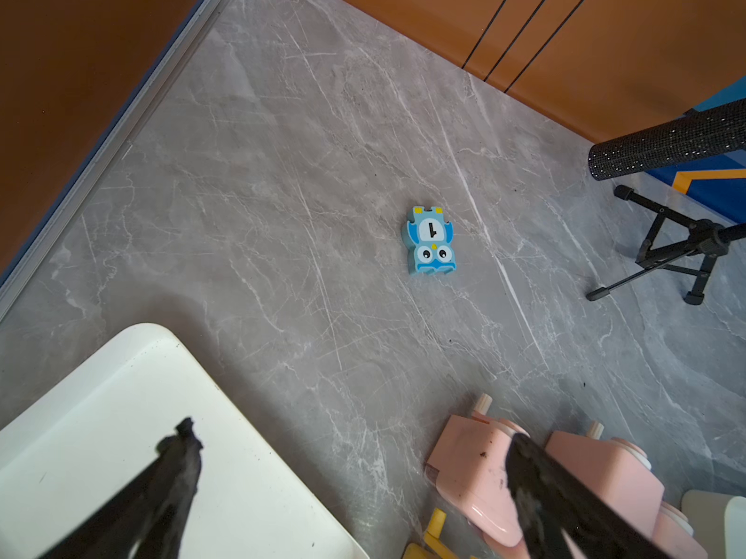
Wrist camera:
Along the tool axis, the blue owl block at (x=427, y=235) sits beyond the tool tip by 26.0 cm.
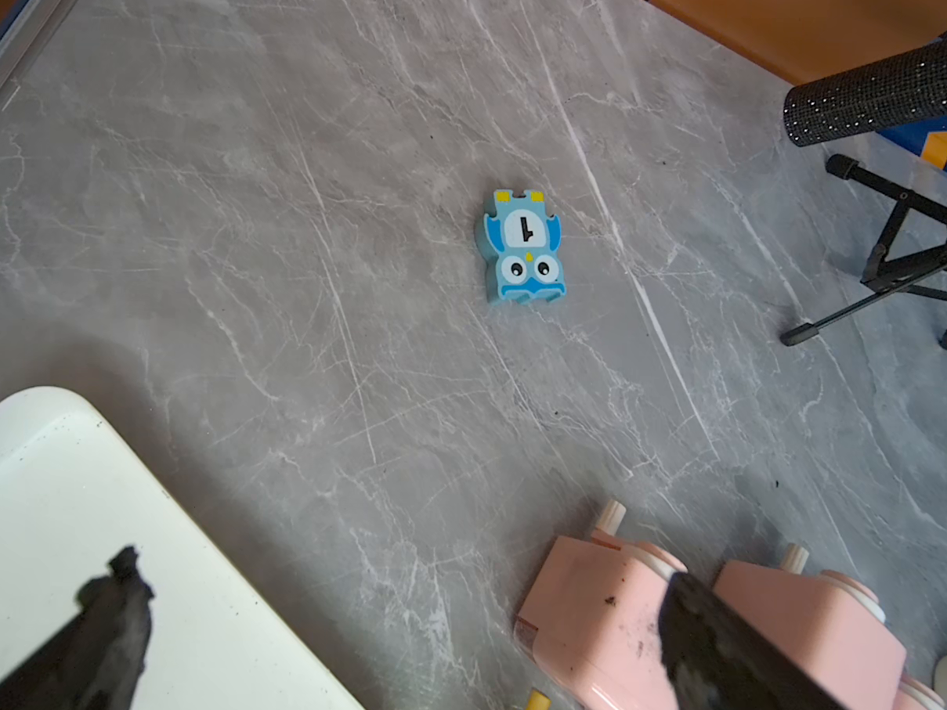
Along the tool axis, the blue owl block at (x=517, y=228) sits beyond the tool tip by 26.4 cm.
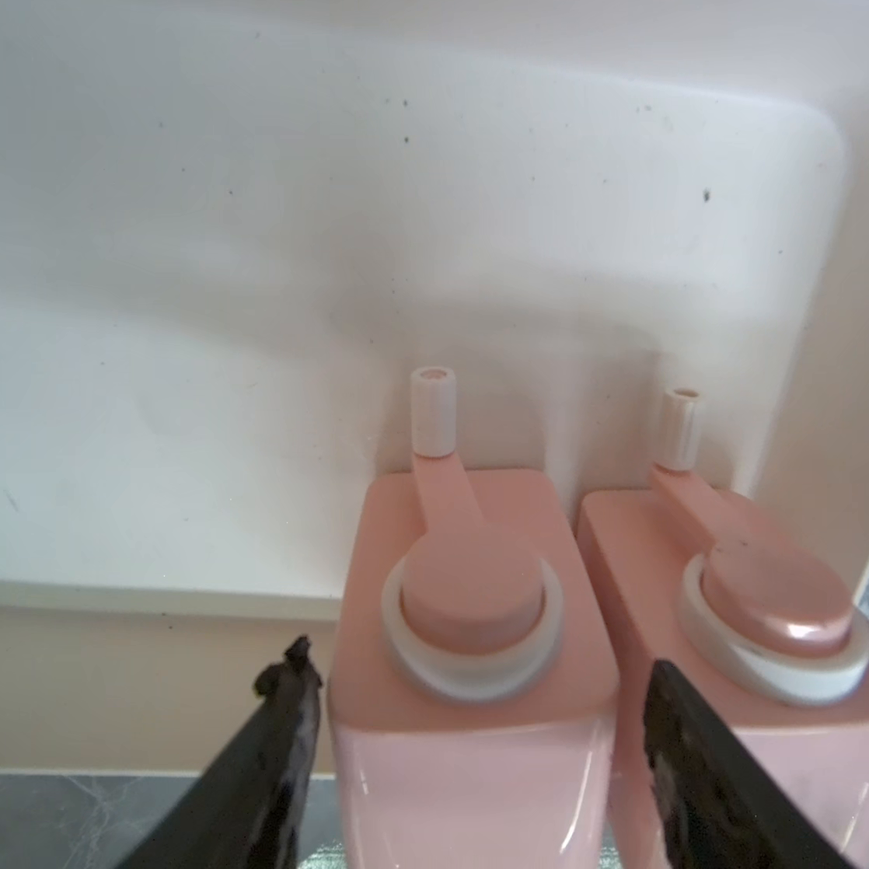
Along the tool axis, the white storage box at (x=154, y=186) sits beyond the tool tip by 7.4 cm.
